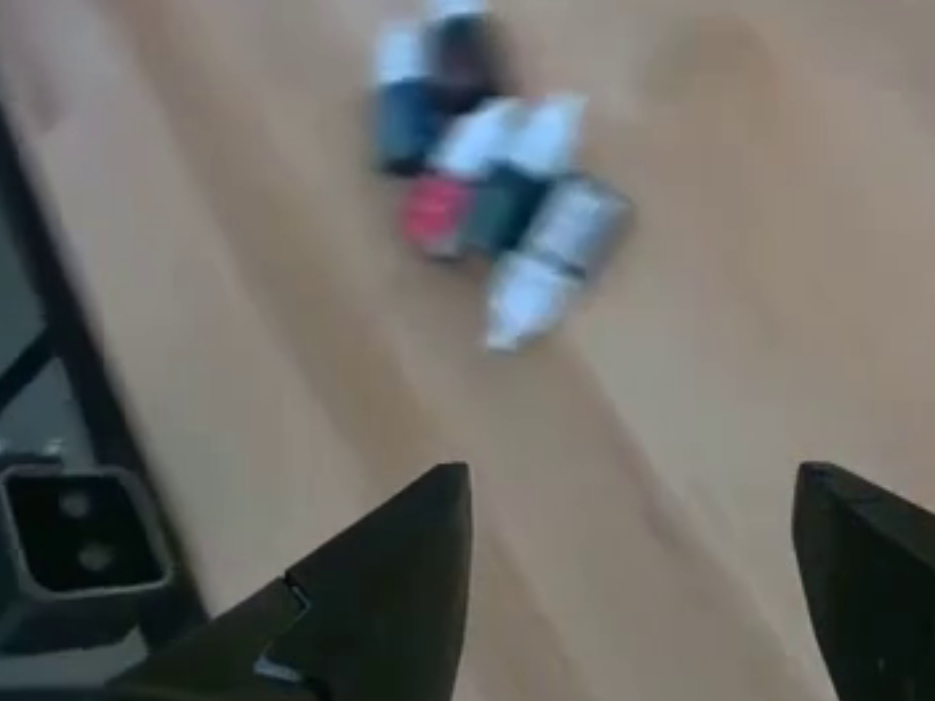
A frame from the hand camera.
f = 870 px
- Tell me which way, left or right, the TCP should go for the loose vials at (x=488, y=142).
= left
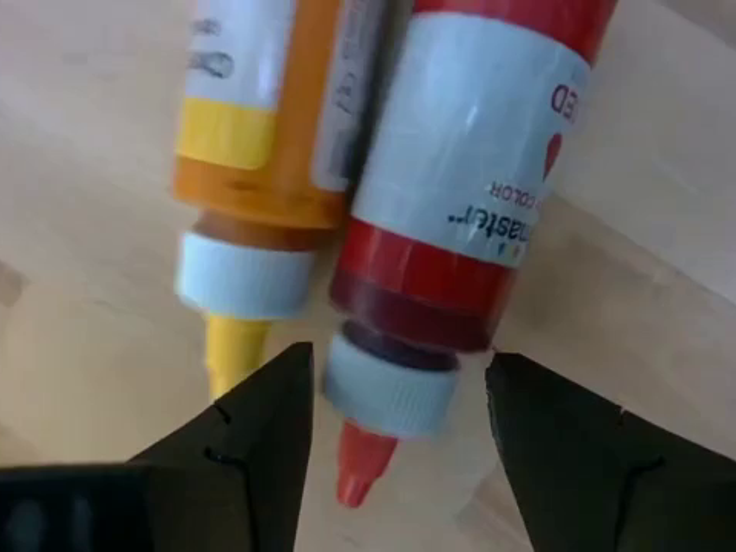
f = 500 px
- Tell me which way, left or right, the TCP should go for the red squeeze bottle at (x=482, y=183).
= right
